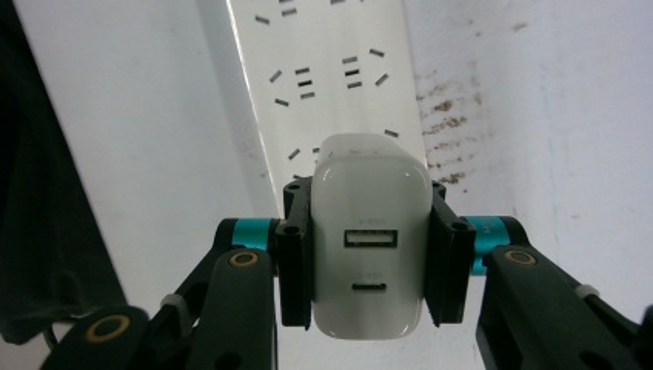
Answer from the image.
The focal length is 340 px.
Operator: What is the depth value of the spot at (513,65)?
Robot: ~197 mm
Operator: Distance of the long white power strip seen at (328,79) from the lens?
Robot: ~175 mm
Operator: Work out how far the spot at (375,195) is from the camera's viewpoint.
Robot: ~85 mm
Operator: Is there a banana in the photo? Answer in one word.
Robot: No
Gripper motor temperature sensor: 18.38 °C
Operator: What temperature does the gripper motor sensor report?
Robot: 18.38 °C
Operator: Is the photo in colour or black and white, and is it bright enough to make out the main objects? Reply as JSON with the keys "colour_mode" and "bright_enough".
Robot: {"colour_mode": "colour", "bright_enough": true}
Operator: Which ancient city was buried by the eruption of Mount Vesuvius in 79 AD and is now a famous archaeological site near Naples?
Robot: The city was Pompeii.
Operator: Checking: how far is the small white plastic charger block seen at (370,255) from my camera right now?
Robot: ~88 mm
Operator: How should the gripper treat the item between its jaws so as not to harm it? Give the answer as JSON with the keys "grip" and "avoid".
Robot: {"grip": "firm but gentle, on the two sides", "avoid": "squeezing too hard, dropping it or pushing anything into its openings"}
